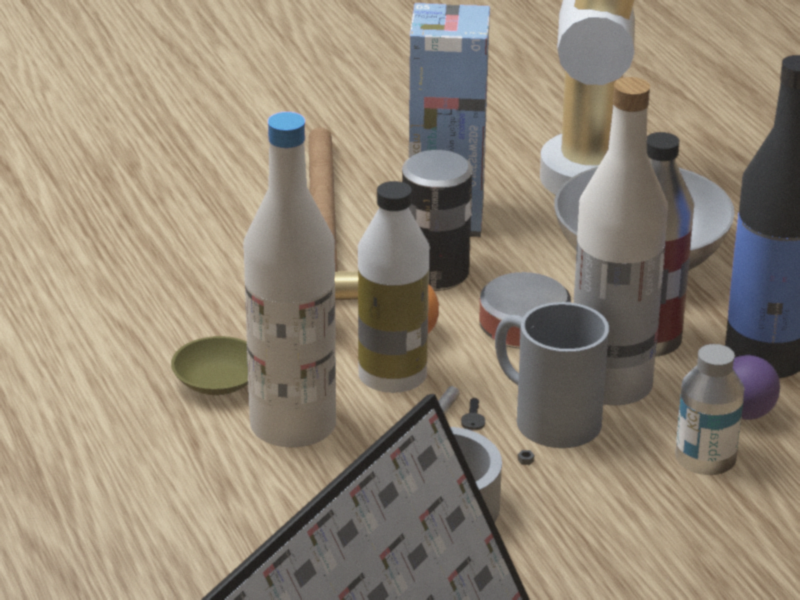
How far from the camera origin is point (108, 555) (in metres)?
1.852

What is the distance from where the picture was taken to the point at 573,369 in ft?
6.339

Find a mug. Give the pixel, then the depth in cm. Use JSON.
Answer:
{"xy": [558, 372], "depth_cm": 193.4}

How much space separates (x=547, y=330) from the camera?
199.4 cm

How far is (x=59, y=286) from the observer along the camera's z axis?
218.6 centimetres

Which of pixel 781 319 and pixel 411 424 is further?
pixel 781 319

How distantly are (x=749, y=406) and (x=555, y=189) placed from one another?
1.398 ft

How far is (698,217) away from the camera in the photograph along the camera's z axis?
225.4cm

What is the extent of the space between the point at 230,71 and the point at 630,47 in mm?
531

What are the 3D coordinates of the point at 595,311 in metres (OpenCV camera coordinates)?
(0.169, 0.010, 1.972)

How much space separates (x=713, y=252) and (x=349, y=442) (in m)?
0.429

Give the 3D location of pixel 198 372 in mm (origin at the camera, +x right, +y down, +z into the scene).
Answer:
(-182, 65, 2062)

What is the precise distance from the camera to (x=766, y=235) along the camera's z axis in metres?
1.988

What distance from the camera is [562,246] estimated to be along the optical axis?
225.4 cm

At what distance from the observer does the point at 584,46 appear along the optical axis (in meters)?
2.232

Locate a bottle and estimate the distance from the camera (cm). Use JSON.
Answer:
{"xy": [624, 247], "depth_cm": 194.0}

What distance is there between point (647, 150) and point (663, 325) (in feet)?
0.564

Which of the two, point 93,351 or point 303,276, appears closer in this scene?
point 303,276
